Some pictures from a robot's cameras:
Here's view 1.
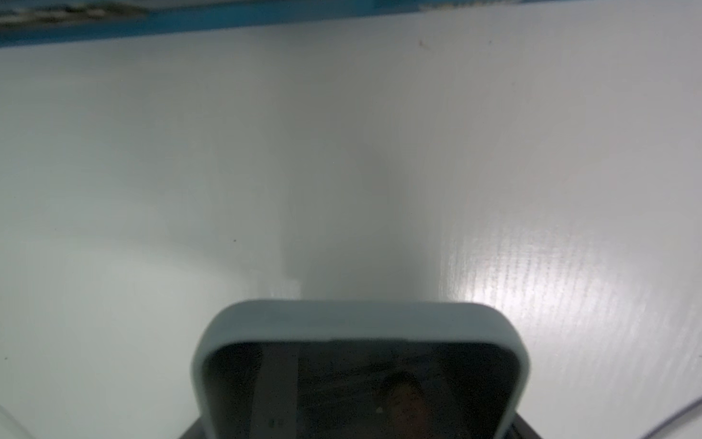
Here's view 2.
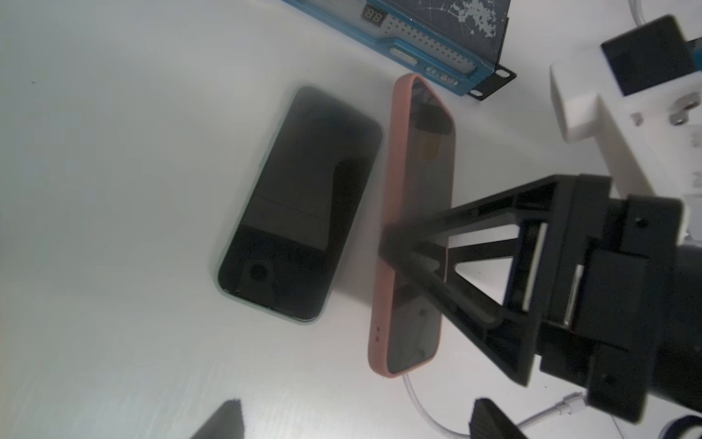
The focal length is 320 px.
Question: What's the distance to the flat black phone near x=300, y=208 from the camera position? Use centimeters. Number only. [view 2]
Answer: 21.8

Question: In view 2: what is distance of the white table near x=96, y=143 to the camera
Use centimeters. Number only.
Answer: 19.7

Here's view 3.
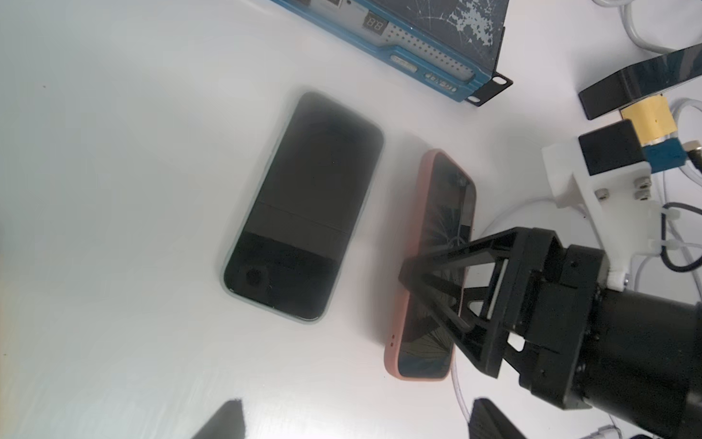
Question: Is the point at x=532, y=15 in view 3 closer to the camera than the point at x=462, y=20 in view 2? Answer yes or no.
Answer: no

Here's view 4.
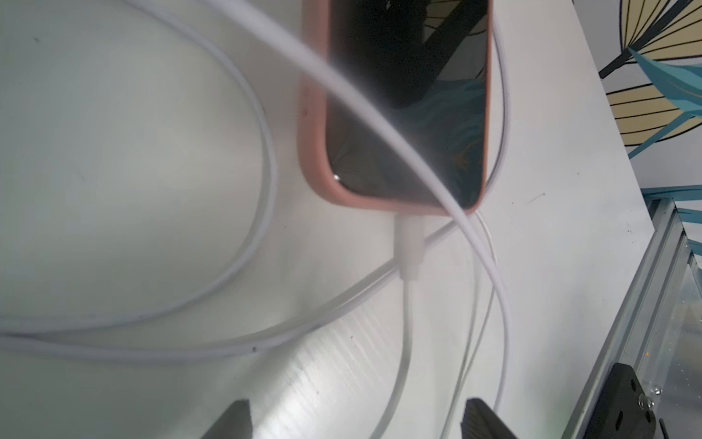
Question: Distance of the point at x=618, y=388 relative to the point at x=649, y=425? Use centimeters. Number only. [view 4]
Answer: 5.7

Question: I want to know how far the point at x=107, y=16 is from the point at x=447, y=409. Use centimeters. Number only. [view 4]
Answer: 22.3

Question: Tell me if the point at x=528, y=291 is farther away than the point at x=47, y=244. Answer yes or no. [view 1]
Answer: no

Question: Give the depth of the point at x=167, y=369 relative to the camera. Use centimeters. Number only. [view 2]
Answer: 18.9

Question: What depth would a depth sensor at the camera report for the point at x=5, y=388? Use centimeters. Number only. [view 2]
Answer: 16.7

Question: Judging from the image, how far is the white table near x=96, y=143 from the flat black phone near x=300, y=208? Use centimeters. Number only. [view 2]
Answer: 12.6

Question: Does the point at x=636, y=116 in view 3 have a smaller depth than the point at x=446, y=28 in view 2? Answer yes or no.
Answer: no

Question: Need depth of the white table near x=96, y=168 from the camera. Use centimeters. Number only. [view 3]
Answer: 19.8

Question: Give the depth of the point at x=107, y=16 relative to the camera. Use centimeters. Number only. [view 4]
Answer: 11.7

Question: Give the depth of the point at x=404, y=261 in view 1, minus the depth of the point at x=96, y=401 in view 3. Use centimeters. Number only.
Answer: -6.4

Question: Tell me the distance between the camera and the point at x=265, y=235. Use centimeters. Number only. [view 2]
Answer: 20.8

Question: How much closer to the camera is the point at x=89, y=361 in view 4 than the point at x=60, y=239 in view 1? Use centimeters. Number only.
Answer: 2.8

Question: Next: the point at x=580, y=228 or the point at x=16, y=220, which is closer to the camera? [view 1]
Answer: point at x=580, y=228

